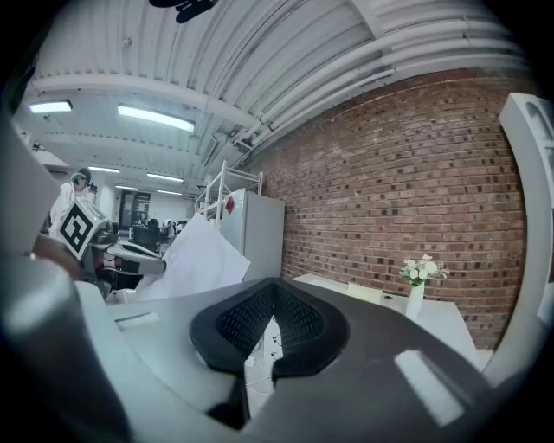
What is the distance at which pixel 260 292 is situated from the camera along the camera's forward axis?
0.078 m

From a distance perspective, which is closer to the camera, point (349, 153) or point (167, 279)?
point (167, 279)

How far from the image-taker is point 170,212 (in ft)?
14.491

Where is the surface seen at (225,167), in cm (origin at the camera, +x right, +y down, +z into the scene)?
(-67.4, -66.7, 159.2)

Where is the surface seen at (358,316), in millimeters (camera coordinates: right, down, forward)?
(39, 47, 48)

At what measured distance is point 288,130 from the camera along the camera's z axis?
1.661 meters

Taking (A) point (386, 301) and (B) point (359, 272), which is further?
(B) point (359, 272)

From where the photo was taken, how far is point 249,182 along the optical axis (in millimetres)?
2003

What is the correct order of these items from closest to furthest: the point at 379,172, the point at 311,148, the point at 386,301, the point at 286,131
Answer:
the point at 386,301, the point at 379,172, the point at 311,148, the point at 286,131

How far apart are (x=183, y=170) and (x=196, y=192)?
3.458ft

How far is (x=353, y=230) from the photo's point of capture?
3.173ft

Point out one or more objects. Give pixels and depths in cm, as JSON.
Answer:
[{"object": "broad white sheet", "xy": [200, 259], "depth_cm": 23.0}]

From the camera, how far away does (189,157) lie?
2.981 m

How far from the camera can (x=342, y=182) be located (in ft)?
3.521

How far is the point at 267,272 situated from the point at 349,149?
147.0cm

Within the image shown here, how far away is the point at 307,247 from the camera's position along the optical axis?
1.298 metres

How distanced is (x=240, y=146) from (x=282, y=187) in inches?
48.84

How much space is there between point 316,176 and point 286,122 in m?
0.846
